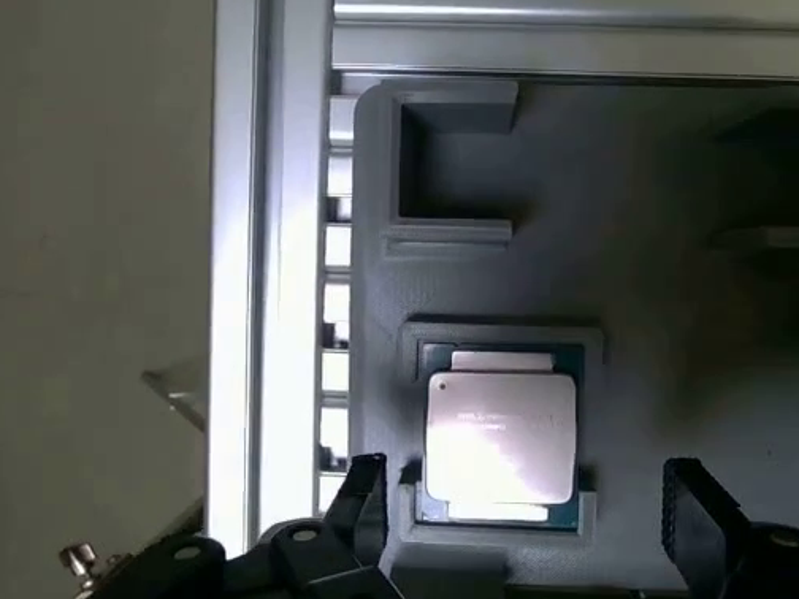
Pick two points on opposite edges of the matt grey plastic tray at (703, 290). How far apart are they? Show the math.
Actual span: about 14.9 cm
Edge pixels: (653, 84), (653, 587)
Apparent span = 587 - 84 = 503 px
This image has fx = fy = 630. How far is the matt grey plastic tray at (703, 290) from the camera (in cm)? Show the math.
Depth = focal length * actual span / apparent span = 630 * 14.9 / 503 = 18.7 cm
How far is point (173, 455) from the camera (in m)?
1.050
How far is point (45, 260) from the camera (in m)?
1.049
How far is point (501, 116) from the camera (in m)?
0.159
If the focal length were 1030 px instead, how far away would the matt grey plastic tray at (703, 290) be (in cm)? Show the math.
Depth = focal length * actual span / apparent span = 1030 * 14.9 / 503 = 30.5 cm
